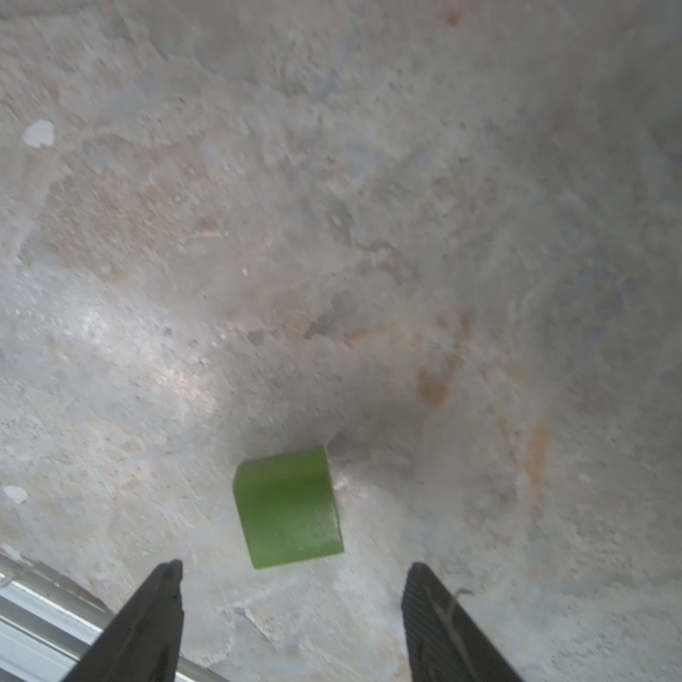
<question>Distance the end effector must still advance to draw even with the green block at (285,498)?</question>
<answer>2.4 centimetres.</answer>
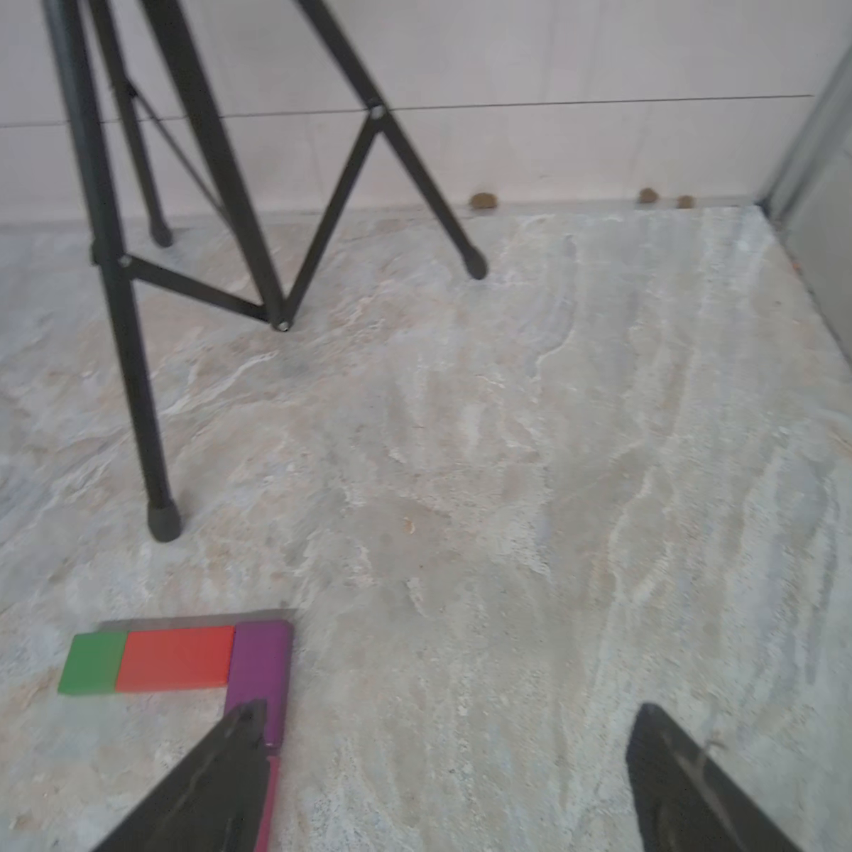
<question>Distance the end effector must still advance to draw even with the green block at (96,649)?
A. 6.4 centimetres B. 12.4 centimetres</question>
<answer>B</answer>
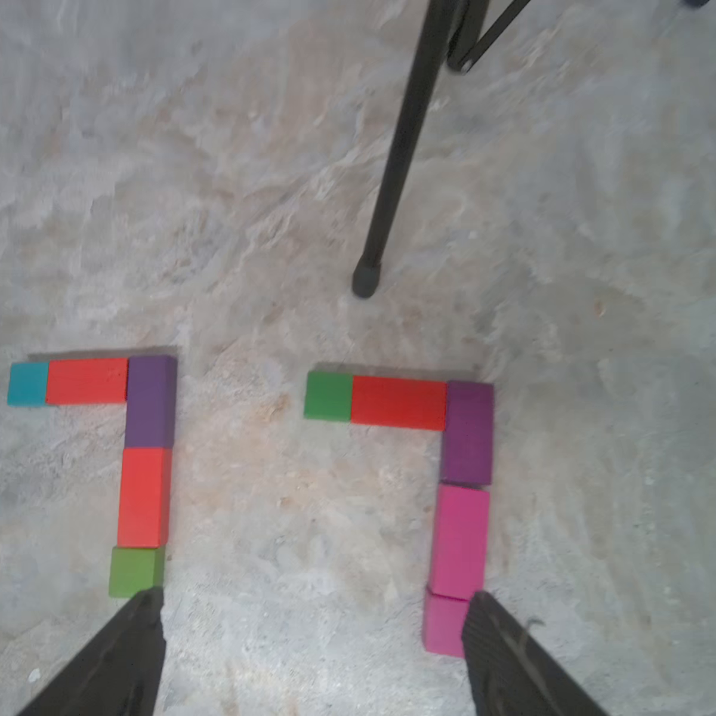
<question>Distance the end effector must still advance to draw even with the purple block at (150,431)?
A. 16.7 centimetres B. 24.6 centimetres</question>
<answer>A</answer>
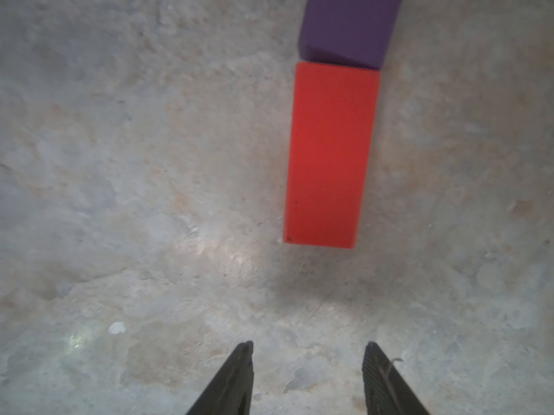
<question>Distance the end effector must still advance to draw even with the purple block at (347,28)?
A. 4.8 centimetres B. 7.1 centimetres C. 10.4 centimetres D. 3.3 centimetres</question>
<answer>D</answer>
